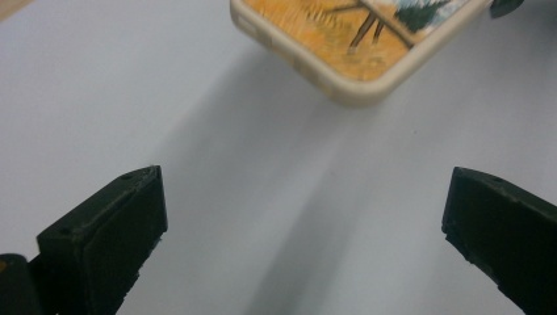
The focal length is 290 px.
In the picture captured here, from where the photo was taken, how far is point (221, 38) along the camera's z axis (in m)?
0.253

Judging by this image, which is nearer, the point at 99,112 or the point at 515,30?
the point at 99,112

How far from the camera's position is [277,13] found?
0.371 feet

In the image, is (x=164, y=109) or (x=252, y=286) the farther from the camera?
(x=164, y=109)

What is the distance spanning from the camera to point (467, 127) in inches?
8.41

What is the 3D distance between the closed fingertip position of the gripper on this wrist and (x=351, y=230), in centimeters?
8.4

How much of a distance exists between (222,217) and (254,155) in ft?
0.157

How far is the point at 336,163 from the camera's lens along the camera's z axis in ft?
0.652

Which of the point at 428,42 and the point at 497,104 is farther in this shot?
the point at 497,104

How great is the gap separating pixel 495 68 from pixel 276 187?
21.6cm

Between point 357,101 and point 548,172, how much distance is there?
192 mm

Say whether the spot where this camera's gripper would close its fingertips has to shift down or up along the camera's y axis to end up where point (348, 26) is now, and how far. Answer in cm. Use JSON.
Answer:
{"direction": "up", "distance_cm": 5.7}

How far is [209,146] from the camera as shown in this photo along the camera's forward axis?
0.203m

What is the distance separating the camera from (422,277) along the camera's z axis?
166 mm

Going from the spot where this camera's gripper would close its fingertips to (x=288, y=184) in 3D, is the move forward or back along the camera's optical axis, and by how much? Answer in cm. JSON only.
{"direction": "forward", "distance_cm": 7.9}

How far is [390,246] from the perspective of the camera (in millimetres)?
174

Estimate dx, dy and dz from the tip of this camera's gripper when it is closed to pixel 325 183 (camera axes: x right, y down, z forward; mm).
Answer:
(22, 11, 79)

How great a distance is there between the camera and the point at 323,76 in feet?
0.331

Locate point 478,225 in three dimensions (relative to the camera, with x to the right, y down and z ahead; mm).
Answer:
(47, 16, 66)

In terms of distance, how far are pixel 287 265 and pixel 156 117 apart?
0.468 feet

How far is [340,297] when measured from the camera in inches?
6.34

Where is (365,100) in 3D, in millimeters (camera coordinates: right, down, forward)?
(31, -20, 98)

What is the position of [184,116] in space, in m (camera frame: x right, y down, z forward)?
(-0.070, -0.031, 0.215)

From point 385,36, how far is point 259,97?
5.02 inches

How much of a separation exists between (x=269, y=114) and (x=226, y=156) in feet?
0.153

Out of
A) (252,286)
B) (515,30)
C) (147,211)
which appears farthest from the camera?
(515,30)

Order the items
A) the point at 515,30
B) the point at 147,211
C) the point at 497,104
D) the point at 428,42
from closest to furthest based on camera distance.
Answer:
1. the point at 147,211
2. the point at 428,42
3. the point at 497,104
4. the point at 515,30
